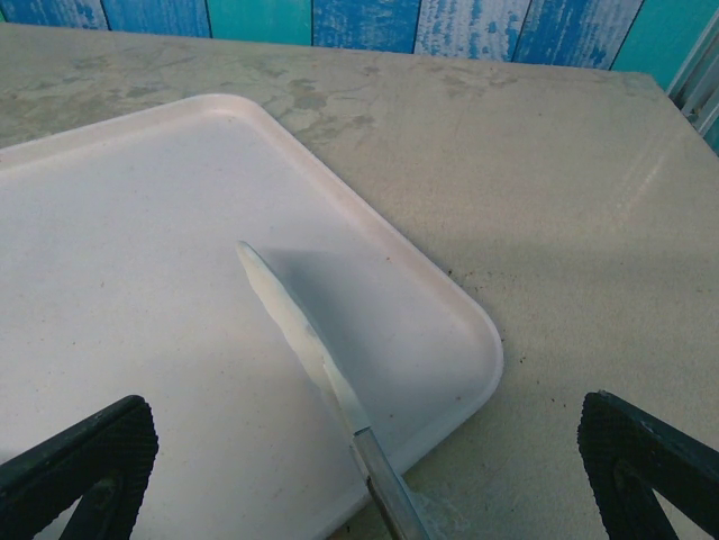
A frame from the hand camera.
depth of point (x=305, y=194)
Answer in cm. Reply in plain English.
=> Point (x=305, y=194) lies at roughly 26 centimeters from the camera.
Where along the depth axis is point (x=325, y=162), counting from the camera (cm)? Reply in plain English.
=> The depth at point (x=325, y=162) is 28 centimeters.
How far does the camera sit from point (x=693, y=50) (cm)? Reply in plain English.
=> From the viewpoint of this photo, point (x=693, y=50) is 40 centimeters away.
